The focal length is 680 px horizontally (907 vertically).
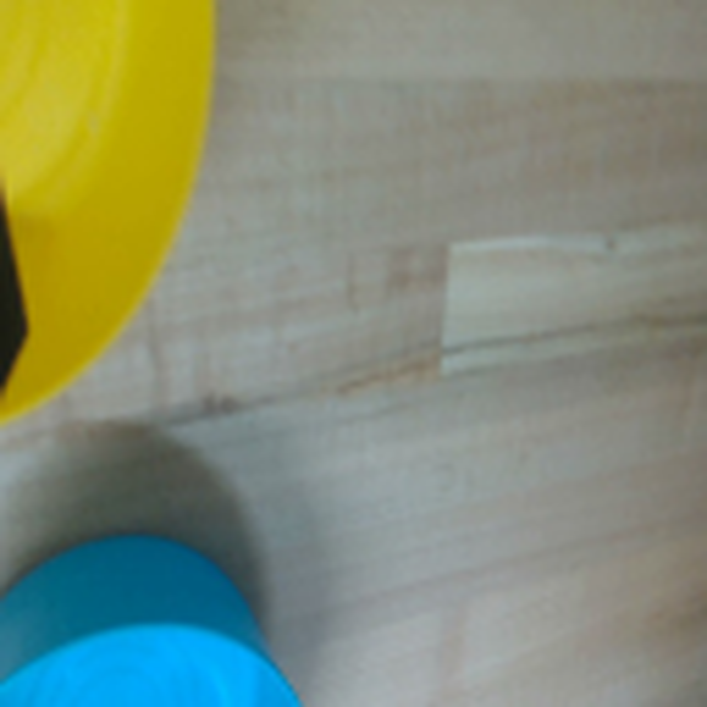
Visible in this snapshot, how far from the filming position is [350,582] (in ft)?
0.80

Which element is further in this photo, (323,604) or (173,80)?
(323,604)

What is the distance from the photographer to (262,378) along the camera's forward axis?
21.0cm

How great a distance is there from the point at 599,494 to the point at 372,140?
150 millimetres

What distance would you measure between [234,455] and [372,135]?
0.09 metres

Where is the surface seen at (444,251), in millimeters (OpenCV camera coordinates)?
(29, -24, 221)

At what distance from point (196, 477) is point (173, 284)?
47 millimetres

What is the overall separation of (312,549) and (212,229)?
9.2 centimetres

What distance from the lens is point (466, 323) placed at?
0.23m

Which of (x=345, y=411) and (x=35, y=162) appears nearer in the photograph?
(x=35, y=162)

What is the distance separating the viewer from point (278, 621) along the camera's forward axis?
237 mm

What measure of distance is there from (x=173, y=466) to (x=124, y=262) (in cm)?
6.6

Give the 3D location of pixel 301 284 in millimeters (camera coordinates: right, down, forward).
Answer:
(-16, -15, 206)

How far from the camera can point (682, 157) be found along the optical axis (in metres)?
0.25

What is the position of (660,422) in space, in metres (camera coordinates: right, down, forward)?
(0.123, 0.021, 0.278)

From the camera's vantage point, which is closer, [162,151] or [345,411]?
[162,151]

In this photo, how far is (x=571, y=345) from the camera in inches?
9.86

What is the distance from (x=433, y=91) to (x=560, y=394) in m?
0.10

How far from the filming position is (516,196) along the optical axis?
225 millimetres

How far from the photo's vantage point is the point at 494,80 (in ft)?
0.69

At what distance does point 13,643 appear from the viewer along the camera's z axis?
0.543ft
